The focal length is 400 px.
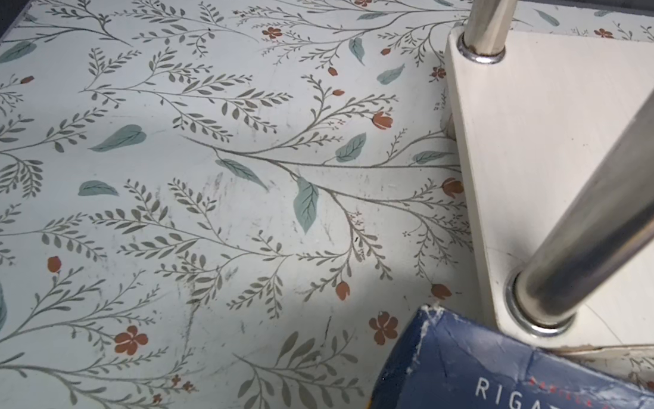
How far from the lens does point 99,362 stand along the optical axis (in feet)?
0.72

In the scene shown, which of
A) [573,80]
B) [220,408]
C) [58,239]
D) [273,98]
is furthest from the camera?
[273,98]

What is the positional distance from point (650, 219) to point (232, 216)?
223mm

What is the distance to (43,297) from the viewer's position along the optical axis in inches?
9.53

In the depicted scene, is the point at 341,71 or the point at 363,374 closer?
the point at 363,374

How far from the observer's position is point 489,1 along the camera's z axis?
216 millimetres

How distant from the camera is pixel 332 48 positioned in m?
0.35

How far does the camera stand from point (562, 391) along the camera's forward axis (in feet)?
0.42

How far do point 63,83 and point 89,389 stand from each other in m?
0.21

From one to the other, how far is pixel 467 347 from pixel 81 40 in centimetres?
35.9

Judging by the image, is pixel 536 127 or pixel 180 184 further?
pixel 180 184

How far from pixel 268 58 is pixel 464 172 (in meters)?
0.21

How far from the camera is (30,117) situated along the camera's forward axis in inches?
12.44

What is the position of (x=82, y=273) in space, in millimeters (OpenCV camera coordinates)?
(-127, 36, 248)

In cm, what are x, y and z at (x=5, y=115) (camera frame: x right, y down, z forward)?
(-20.2, -5.2, 31.8)

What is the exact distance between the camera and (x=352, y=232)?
0.825 feet

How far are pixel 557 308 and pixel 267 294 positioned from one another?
6.04 inches

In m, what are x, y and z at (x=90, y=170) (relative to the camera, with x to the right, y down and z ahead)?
(-0.141, -0.018, 0.288)

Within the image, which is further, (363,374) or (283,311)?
(283,311)

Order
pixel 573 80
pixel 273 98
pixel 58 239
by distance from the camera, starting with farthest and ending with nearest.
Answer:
pixel 273 98 > pixel 58 239 > pixel 573 80

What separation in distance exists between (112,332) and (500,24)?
0.26m

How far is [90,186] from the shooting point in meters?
0.28

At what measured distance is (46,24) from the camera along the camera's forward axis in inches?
14.65
